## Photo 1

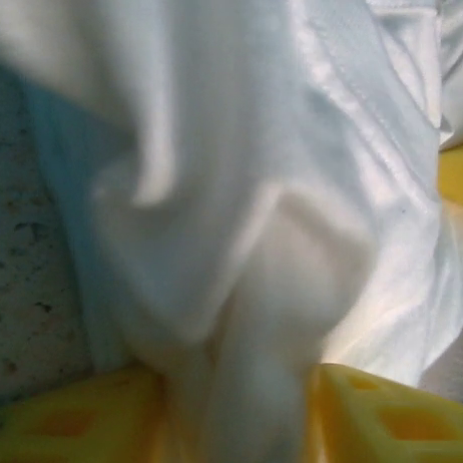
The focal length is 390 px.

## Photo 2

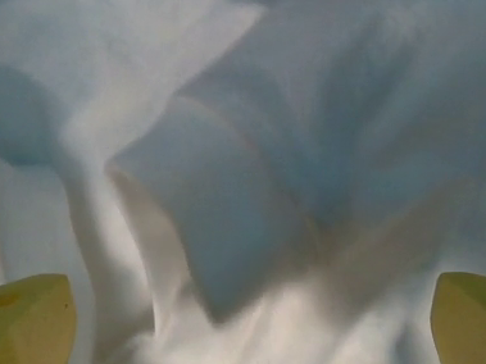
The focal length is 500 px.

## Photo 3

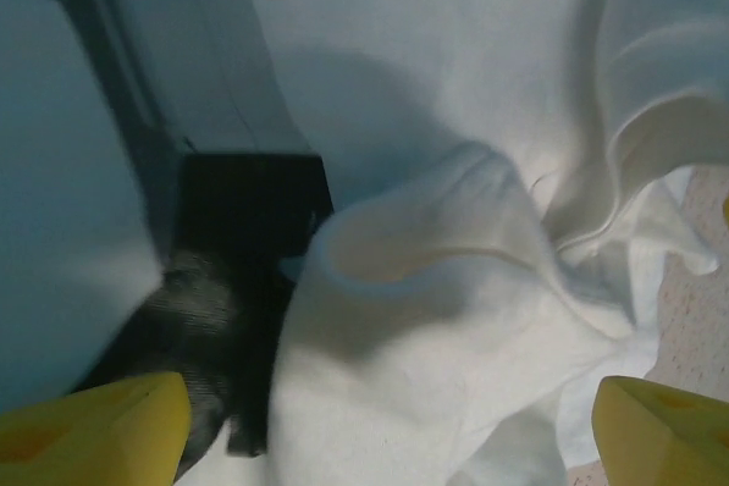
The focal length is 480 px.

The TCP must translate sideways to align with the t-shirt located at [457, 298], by 0.6 in to the right.
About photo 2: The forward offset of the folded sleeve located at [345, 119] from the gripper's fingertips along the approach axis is 1.7 in.
